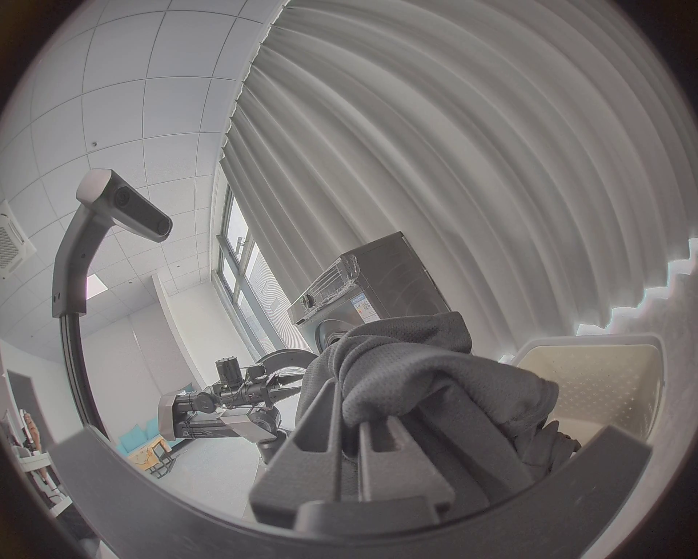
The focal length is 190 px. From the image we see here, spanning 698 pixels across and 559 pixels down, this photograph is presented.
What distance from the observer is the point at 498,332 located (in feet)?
2.449

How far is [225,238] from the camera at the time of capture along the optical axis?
3040 millimetres

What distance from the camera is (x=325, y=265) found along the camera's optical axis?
1.262 m

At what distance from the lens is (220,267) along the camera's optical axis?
3.773 meters

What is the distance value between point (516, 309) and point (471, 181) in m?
0.570

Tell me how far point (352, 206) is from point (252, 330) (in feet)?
12.824

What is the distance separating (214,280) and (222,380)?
445.3cm

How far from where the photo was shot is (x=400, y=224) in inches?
32.69

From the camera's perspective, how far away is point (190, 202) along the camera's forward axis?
2.027 metres

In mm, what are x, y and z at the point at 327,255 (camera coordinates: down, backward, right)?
(-160, -1259, -146)

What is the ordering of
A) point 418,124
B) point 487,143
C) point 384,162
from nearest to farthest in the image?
point 487,143
point 418,124
point 384,162

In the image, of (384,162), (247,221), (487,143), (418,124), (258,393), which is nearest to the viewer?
(258,393)

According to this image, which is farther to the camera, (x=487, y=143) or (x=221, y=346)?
(x=221, y=346)

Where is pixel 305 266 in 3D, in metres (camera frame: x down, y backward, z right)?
(-0.099, -1.382, -0.327)

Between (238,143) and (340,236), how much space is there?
1.570 m

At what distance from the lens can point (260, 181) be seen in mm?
1413

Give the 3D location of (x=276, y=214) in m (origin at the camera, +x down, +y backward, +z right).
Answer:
(-0.516, -1.401, -0.581)

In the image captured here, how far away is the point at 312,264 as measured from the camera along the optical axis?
1.374 meters

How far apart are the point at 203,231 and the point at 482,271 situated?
3.696m

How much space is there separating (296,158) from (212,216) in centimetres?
230.8

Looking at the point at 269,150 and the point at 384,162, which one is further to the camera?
the point at 269,150

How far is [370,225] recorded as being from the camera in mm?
980
